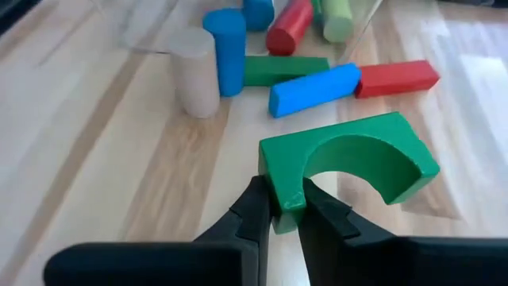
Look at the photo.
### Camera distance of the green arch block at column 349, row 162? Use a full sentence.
The camera sees the green arch block at column 349, row 162 at a depth of 11.0 cm.

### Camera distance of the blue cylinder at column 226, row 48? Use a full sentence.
The camera sees the blue cylinder at column 226, row 48 at a depth of 17.7 cm.

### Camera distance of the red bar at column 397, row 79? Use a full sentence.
The camera sees the red bar at column 397, row 79 at a depth of 22.0 cm.

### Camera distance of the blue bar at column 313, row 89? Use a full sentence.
The camera sees the blue bar at column 313, row 89 at a depth of 19.8 cm.

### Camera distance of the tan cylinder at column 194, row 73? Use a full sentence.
The camera sees the tan cylinder at column 194, row 73 at a depth of 16.8 cm.

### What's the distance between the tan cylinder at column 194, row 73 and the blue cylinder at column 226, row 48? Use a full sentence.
The distance of the tan cylinder at column 194, row 73 from the blue cylinder at column 226, row 48 is about 2.9 cm.

